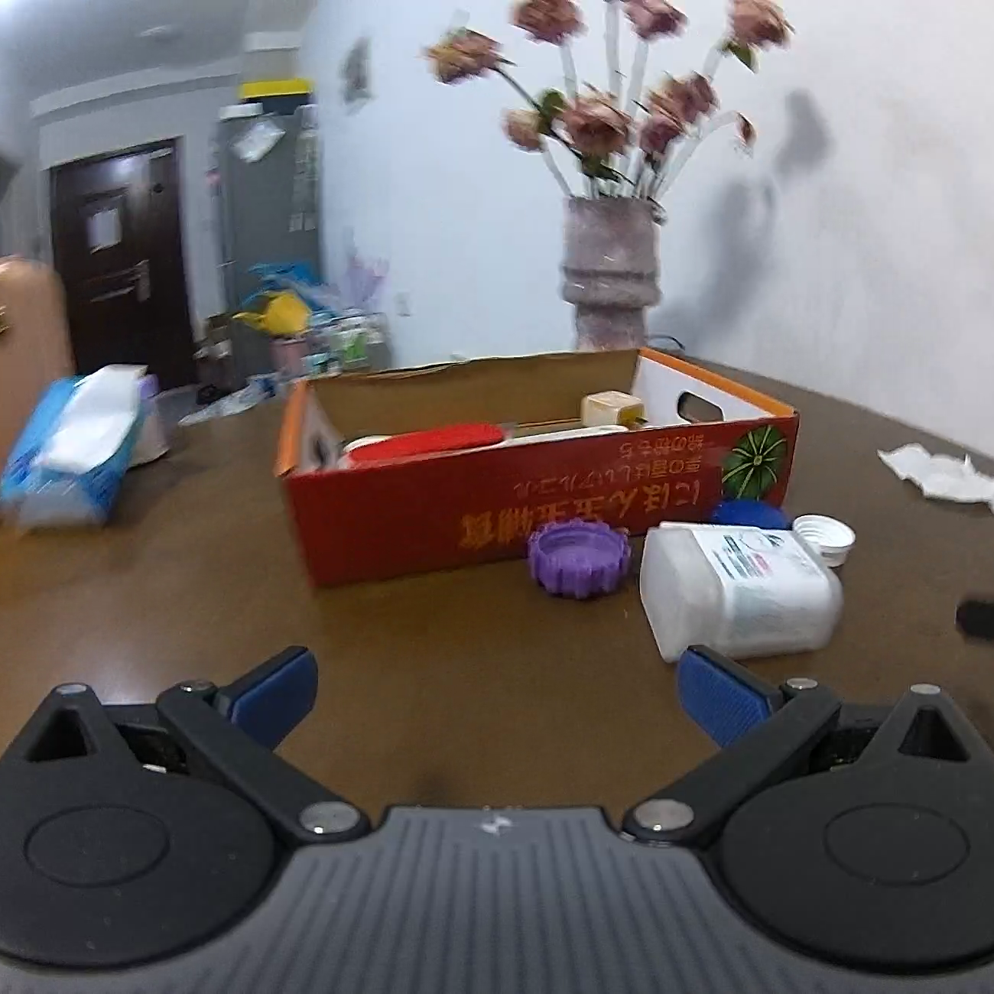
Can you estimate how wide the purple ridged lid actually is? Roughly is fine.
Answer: 0.05 meters
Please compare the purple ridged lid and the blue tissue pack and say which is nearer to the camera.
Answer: the purple ridged lid
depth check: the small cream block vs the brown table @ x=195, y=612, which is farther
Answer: the small cream block
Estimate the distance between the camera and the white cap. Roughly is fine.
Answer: 0.31 meters
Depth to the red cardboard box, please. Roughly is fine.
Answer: 0.31 meters
